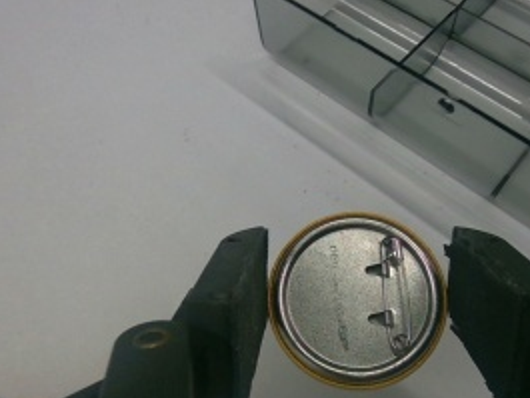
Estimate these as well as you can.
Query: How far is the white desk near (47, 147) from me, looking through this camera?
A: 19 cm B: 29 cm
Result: A
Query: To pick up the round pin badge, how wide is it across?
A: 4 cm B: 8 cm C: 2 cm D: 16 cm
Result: A
